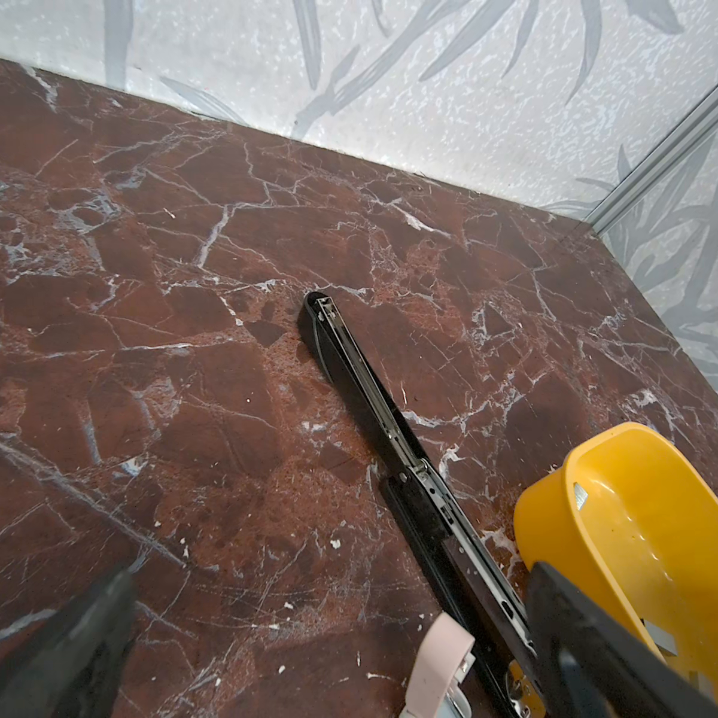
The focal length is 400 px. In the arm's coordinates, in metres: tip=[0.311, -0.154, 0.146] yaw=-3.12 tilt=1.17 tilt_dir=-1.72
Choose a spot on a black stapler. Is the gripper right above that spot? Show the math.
Black stapler: pixel (415, 491)
Where the gripper would land: (215, 649)
Error right in the image ~ 0.109 m
Error up in the image ~ 0.079 m
Image right, in the arm's axes = (cos(yaw), sin(yaw)) = (cos(-3.12), sin(-3.12)) = (-1.000, -0.022)
Image up, in the arm's axes = (-sin(yaw), cos(yaw)) = (0.022, -1.000)
Move = error right * image right + error up * image up = 0.109 * (-1.000, -0.022) + 0.079 * (0.022, -1.000) = (-0.107, -0.081) m
New position = tip + move = (0.311, -0.154) + (-0.107, -0.081) = (0.204, -0.235) m
Distance to move = sqrt((-0.107)**2 + (-0.081)**2) = 0.134 m
Lined up (within 0.02 m)? 0.134 >= 0.02, so no
